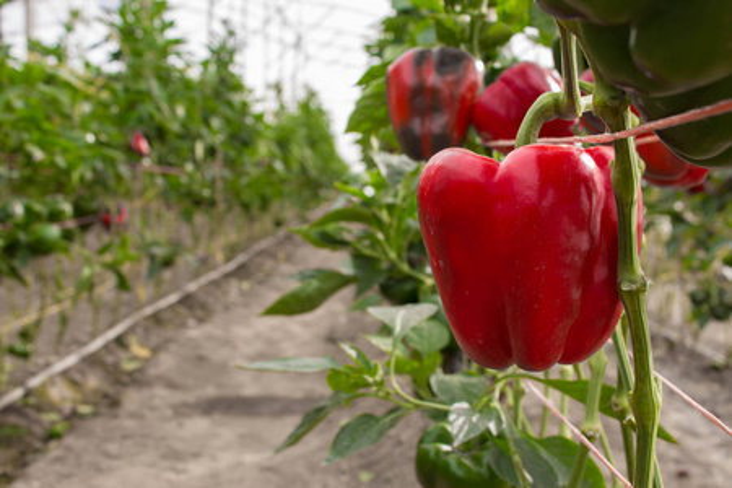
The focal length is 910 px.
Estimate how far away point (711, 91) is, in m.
0.277
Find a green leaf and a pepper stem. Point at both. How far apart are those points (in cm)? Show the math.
Green leaf: pixel (604, 399), depth ≈ 47.0 cm
Pepper stem: pixel (557, 100), depth ≈ 33.0 cm
Difference across the image ≈ 14.3 cm
Depth difference = 47.0 - 33.0 = 14.0 cm
Distance = √(difference across the image² + depth difference²) = √(14.3² + 14.0²) = 20.0 cm
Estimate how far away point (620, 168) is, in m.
0.305
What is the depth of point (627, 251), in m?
0.321
